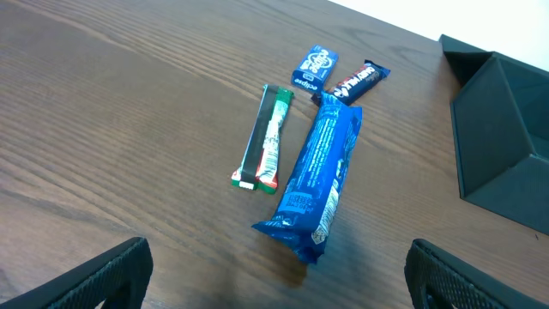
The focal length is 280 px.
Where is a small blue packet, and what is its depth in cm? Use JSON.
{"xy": [313, 69], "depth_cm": 33.8}
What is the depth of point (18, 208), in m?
0.197
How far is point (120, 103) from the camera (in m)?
0.274
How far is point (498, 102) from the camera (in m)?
0.298
